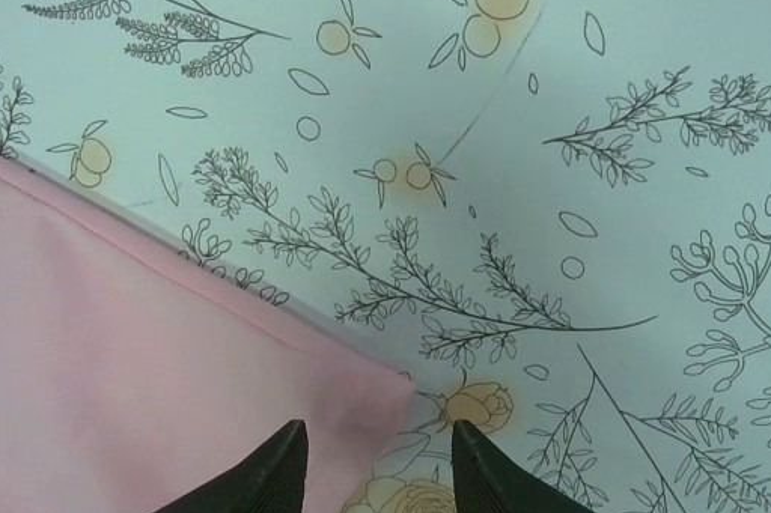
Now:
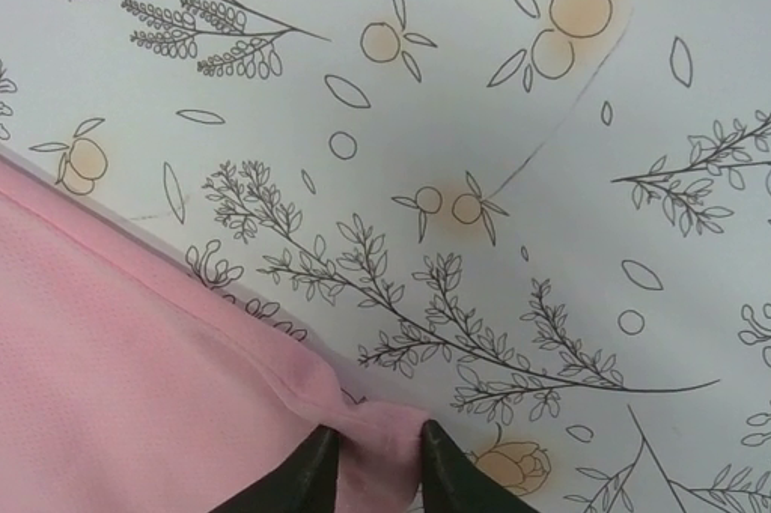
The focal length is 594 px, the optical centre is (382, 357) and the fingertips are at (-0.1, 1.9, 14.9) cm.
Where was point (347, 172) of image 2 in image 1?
[313, 151]
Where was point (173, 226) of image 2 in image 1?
[169, 209]
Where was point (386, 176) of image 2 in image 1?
[347, 152]
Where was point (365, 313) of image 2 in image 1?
[337, 275]
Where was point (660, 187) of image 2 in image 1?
[586, 145]
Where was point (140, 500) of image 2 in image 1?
[146, 458]
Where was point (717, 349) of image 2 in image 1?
[652, 287]
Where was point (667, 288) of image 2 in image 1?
[601, 234]
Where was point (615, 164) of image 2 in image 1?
[544, 127]
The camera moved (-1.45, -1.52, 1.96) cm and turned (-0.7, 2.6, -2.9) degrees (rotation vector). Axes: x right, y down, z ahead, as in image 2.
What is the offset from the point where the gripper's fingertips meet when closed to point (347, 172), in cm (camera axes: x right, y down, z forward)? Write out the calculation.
Same point in image 1: (313, 151)
Lens distortion: small
Corrected for the turn = (313, 151) rotated by (0.7, -2.6, 2.9) degrees = (296, 138)
Disparity in x = 296 - 347 = -51 px
Pixels from centre = 296 - 382 = -86 px
Depth = (focal length * move right - pixels from centre * move ahead) / disparity = (594 * (-1.45) - (-86) * 1.96) / (-51) = (-861.3 - (-168.56)) / (-51) = -692.74 / (-51) = 13.6 cm
Right of the camera = (x - centre x) * depth / focal length = (347 - 382) * 13.6 / 594 = -0.8 cm
Down from the camera = (y - centre y) * depth / focal length = (172 - 357) * 13.6 / 594 = -4.2 cm
From the fingertips = (right, down, depth) - fingertips = (-0.8, -4.2, 13.6) - (-0.1, 1.9, 14.9) = (-0.7, -6.1, -1.3) cm
Between the fingers? no
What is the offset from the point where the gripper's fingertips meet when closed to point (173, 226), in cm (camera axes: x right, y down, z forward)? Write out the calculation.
Same point in image 1: (169, 209)
Lens distortion: small
Corrected for the turn = (169, 209) rotated by (0.7, -2.6, 2.9) degrees = (145, 187)
Disparity in y = 187 - 226 = -39 px
Pixels from centre = 187 - 357 = -170 px
Depth = (focal length * move down - pixels from centre * move ahead) / disparity = (594 * (-1.52) - (-170) * 1.96) / (-39) = (-902.88 - (-333.2)) / (-39) = -569.68 / (-39) = 14.6 cm
Right of the camera = (x - centre x) * depth / focal length = (173 - 382) * 14.6 / 594 = -5.1 cm
Down from the camera = (y - centre y) * depth / focal length = (226 - 357) * 14.6 / 594 = -3.2 cm
From the fingertips = (right, down, depth) - fingertips = (-5.1, -3.2, 14.6) - (-0.1, 1.9, 14.9) = (-5.0, -5.1, -0.3) cm
Between the fingers? no
